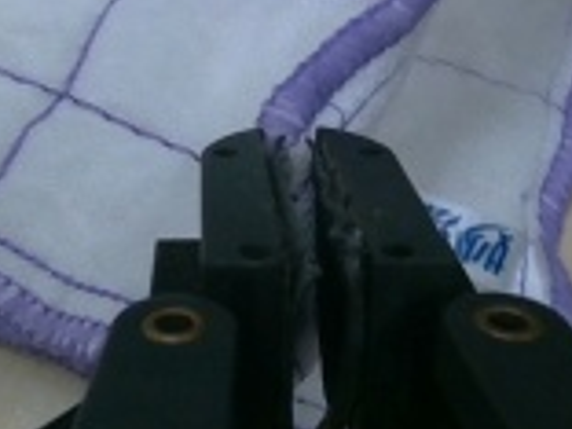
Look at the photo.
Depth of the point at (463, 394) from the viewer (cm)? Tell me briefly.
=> The z-distance from the camera to the point at (463, 394) is 6.7 cm.
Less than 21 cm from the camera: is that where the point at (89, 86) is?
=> yes
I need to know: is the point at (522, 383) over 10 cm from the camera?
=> no
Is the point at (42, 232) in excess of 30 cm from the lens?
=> no
